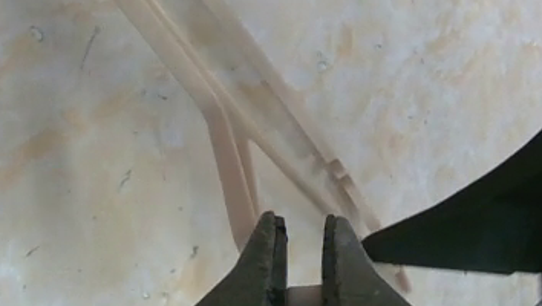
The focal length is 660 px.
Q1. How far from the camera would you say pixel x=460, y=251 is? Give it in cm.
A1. 27.9 cm.

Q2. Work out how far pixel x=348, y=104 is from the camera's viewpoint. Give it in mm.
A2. 390 mm.

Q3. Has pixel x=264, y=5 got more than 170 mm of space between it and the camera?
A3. Yes.

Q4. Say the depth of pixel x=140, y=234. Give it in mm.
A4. 288 mm.

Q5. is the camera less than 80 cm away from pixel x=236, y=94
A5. Yes.

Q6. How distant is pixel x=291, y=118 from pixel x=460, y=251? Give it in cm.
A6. 11.9 cm.

